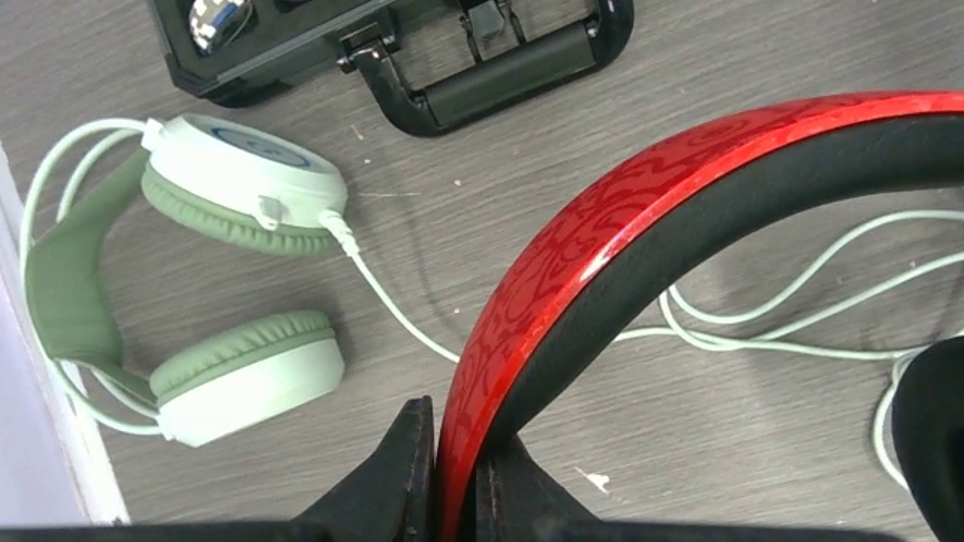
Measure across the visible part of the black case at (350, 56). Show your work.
Actual size ≈ 23.8 cm
Edge pixels: (165, 56), (617, 56)
Size in the image = 617 − 165 = 452 px
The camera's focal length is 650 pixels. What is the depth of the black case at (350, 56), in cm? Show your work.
Depth = focal length × actual size / size in the image = 650 × 23.8 / 452 = 34.2 cm
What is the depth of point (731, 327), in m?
0.347
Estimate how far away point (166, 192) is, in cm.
30.3
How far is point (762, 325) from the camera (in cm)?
34.4
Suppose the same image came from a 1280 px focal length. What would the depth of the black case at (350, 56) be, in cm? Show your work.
Depth = focal length × actual size / size in the image = 1280 × 23.8 / 452 = 67.4 cm
